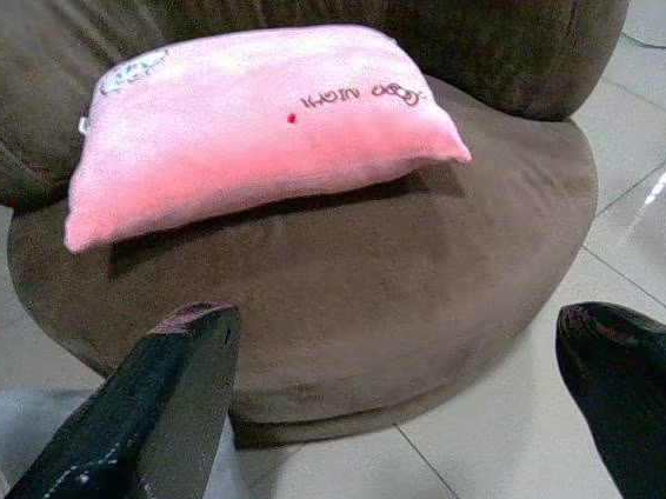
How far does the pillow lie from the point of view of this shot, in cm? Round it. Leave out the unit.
45
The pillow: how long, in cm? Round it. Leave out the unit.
35
